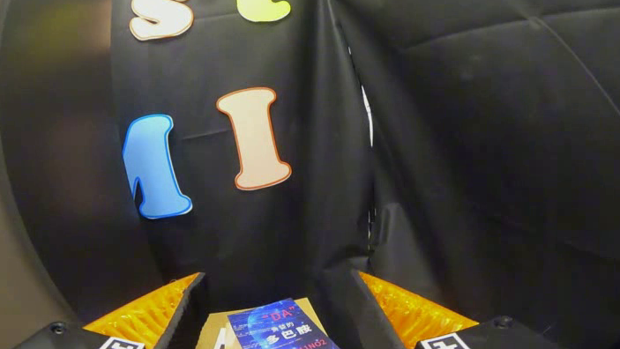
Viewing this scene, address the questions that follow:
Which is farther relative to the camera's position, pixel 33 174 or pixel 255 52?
pixel 255 52

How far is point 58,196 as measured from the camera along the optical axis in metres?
0.228

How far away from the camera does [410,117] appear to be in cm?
62.9

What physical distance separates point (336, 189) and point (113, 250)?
0.645 meters

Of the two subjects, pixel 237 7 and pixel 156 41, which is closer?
pixel 156 41

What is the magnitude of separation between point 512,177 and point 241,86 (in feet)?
2.351

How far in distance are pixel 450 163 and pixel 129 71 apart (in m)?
0.843

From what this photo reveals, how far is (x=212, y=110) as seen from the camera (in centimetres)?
73.3

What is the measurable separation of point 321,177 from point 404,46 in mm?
492

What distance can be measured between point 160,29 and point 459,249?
1.012 m

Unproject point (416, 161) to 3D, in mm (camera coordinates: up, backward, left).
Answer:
(32, -647, -258)

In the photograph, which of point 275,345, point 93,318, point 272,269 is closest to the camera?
point 93,318

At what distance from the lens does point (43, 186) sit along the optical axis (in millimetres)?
200

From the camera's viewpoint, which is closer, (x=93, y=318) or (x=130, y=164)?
(x=93, y=318)

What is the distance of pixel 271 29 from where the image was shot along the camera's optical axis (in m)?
0.759

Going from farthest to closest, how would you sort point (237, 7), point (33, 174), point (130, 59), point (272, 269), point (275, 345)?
point (272, 269), point (237, 7), point (130, 59), point (275, 345), point (33, 174)

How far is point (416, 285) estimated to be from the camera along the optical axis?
73.3 cm

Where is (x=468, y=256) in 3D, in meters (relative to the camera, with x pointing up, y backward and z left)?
(-0.210, -0.537, -0.358)

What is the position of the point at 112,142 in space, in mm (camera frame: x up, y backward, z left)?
(61, -410, 349)

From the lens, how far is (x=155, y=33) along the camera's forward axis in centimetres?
61.6

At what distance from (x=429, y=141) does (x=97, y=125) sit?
652mm

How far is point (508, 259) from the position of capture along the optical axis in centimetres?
42.8

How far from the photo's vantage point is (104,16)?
34.7 centimetres
